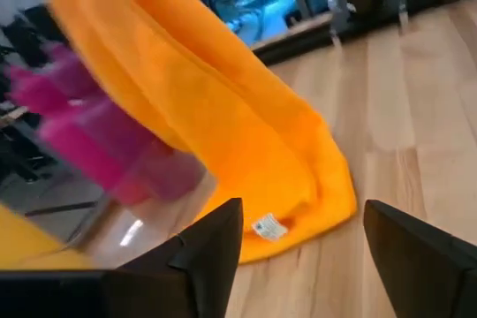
Edge to edge, how wide is the small white label? No need to be exact.
My estimate is 22 mm.
Please determine how far apart the small white label near (268, 228) and the orange cloth near (174, 66) are. No need to be exact.
It comes to 144 mm.
